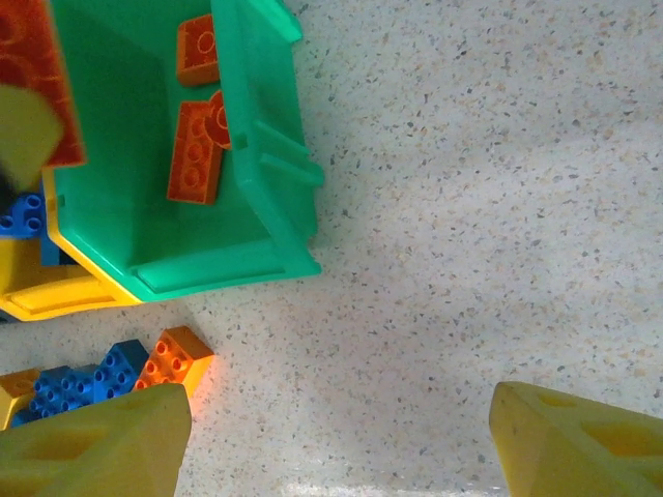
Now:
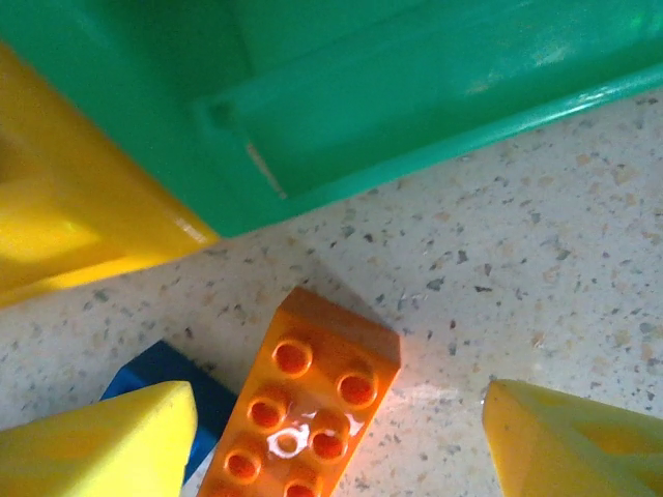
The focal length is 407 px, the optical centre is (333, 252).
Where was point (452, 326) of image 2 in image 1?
[232, 355]
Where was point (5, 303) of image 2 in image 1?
[86, 308]
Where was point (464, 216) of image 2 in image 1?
[240, 311]
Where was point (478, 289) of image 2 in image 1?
[242, 342]
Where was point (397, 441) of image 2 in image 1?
[208, 402]
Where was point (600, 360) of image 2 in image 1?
[280, 383]
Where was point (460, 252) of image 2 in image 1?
[238, 325]
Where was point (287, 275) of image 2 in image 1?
[183, 320]
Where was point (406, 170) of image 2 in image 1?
[186, 293]
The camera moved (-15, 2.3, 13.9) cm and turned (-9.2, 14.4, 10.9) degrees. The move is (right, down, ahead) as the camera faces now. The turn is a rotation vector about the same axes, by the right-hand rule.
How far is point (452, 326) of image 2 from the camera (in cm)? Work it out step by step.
Match in image 1: (232, 355)
Lens distortion: small
Without the rotation = (232, 355) rotated by (9.2, -14.4, -10.9) degrees = (137, 322)
Shift in x = 137 - 452 = -315 px
Pixels from centre = 137 - 333 = -196 px
Depth = (focal length * move right - pixels from centre * move ahead) / shift = (407 * (-15) - (-196) * 13.9) / (-315) = (-6105 - (-2724.4)) / (-315) = -3380.6 / (-315) = 10.7 cm
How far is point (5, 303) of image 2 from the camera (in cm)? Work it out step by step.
Match in image 1: (86, 308)
Lens distortion: small
Without the rotation = (86, 308) rotated by (9.2, -14.4, -10.9) degrees = (-62, 313)
Shift in x = -62 - 5 = -67 px
Pixels from centre = -62 - 333 = -395 px
Depth = (focal length * move right - pixels from centre * move ahead) / shift = (407 * (-15) - (-395) * 13.9) / (-67) = (-6105 - (-5490.5)) / (-67) = -614.5 / (-67) = 9.2 cm
